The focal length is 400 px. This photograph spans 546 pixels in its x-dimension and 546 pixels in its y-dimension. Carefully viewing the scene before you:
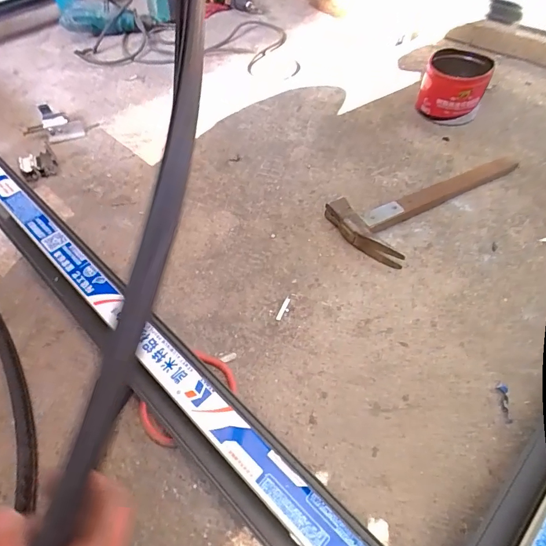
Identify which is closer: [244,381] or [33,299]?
[244,381]

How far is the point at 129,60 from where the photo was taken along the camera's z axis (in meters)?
1.120

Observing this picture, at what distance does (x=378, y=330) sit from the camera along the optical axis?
495 millimetres

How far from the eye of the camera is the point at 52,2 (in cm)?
130.9

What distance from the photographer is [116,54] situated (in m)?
1.169

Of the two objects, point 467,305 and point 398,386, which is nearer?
point 398,386

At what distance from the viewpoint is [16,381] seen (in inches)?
18.91

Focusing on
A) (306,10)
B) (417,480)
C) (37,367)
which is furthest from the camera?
(306,10)

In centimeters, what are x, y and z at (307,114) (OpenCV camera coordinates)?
(6.9, -32.1, 81.8)

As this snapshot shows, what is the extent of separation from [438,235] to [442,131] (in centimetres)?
23.9

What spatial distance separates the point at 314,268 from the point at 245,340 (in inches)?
5.58

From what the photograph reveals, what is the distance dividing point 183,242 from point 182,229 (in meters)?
0.028

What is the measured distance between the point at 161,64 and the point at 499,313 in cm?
97.7

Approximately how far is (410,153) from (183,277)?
1.435 feet

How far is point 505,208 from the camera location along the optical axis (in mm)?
600

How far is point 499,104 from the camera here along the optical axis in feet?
2.474

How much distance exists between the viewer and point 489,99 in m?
0.777

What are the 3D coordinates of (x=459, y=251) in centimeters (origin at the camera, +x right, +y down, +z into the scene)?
(26.1, -3.0, 56.7)

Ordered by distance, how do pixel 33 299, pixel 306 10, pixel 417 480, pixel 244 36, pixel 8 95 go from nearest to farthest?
1. pixel 417 480
2. pixel 33 299
3. pixel 8 95
4. pixel 244 36
5. pixel 306 10

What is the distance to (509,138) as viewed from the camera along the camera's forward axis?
0.728 meters

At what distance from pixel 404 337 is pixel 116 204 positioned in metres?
0.506

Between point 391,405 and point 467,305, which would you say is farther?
point 467,305

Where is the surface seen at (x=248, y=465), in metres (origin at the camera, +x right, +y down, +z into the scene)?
(-0.019, 0.148, 0.312)
